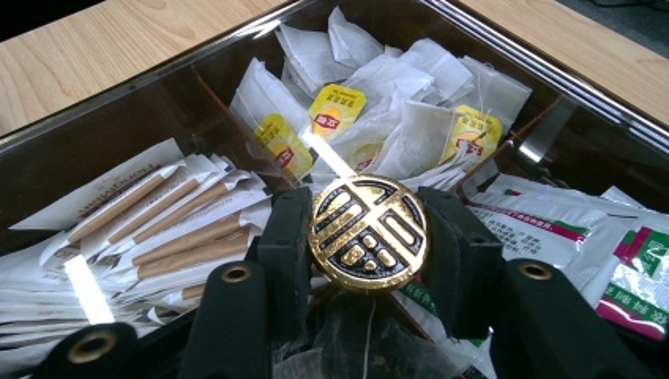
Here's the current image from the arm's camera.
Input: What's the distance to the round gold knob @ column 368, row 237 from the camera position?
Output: 8.6 centimeters
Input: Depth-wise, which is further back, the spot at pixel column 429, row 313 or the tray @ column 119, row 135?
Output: the tray @ column 119, row 135
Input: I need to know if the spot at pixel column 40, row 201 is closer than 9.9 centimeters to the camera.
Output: no
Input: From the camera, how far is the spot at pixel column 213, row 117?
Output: 17.1 centimeters
